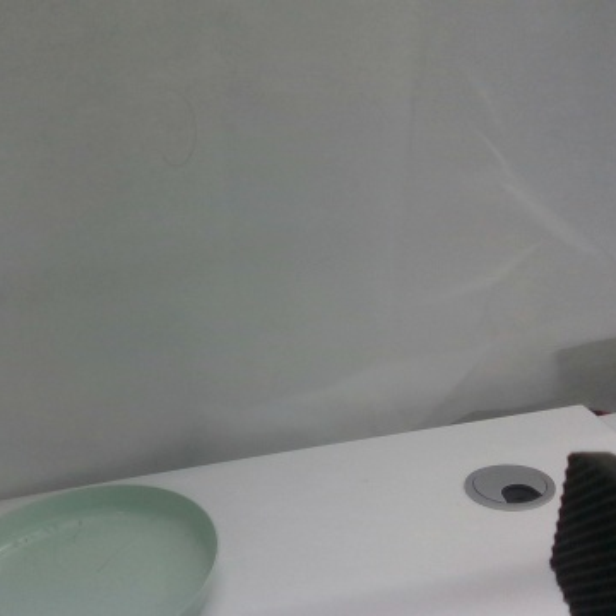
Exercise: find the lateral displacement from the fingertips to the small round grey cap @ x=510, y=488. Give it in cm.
right: 19.0 centimeters
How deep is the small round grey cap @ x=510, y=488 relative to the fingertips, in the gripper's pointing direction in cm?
34.0 centimeters
